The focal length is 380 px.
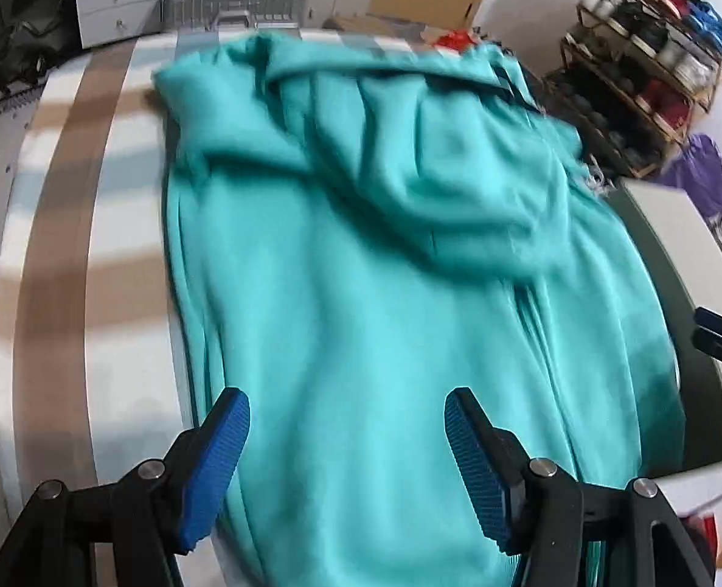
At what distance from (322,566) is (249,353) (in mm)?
105

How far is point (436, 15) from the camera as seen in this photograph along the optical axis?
1.627 m

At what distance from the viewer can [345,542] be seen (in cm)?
13.9

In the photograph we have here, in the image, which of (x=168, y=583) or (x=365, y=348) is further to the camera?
(x=365, y=348)

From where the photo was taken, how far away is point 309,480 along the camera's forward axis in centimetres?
15.0

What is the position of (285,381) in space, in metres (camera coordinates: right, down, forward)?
(-0.035, 0.041, 0.171)

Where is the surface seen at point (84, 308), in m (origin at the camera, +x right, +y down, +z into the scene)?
(-0.152, 0.008, 0.165)

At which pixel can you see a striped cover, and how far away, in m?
(54, 250), 0.173 m

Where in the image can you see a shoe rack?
(644, 67)

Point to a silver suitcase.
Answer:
(230, 5)

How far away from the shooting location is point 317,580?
0.414 ft

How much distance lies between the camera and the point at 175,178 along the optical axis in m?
0.213

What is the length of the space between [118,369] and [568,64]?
173.3 cm

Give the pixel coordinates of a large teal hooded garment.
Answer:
(377, 263)

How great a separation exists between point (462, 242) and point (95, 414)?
230mm

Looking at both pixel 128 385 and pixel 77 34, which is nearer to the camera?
pixel 128 385

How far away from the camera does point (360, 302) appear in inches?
7.97

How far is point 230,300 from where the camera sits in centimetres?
18.0

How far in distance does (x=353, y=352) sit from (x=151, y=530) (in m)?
0.143

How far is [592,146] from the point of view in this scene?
46.43 inches

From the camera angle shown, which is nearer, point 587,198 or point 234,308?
point 234,308
